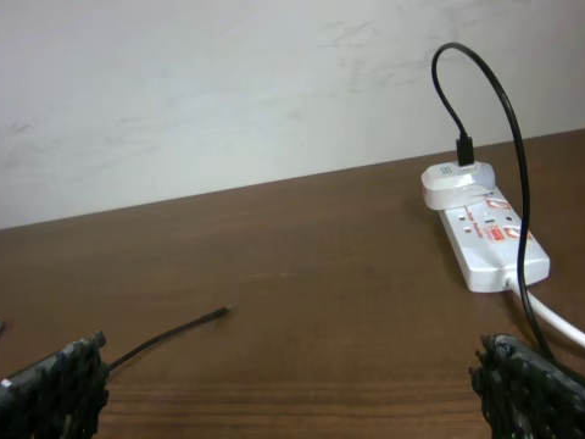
**Question:** How wide do my fingers need to spread to hold the white adapter near column 458, row 184 (metres)? Format: JSON
**Answer:** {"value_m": 0.045}

**Question:** What is the real-world size of the white adapter near column 458, row 184 at its longest (metres)? Format: JSON
**Answer:** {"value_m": 0.070}

**Question:** Tell me the distance from the viewpoint to the white adapter near column 458, row 184. Use metres. Format: JSON
**Answer:** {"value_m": 0.393}

